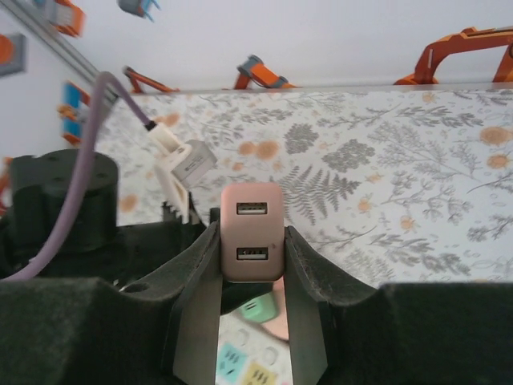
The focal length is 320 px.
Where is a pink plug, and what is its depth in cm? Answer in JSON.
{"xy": [252, 210], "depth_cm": 12.5}
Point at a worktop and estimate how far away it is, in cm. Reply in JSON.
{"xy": [385, 184], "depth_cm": 42.9}
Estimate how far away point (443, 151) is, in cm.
41.8
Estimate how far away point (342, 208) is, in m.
0.44
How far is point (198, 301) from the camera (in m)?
0.07
